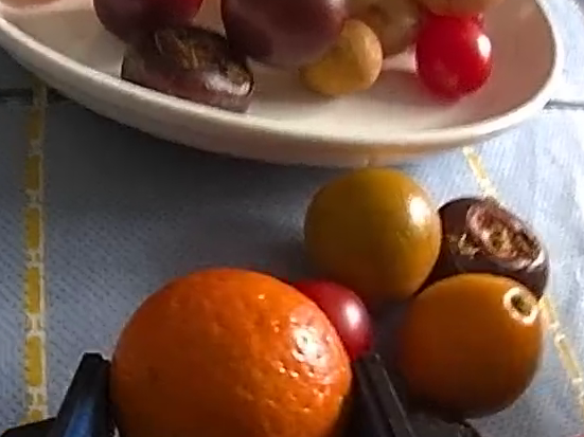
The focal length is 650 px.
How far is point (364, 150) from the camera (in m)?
0.176
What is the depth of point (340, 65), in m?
0.216
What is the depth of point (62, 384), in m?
0.153
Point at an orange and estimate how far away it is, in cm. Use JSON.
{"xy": [228, 385], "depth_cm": 10.2}
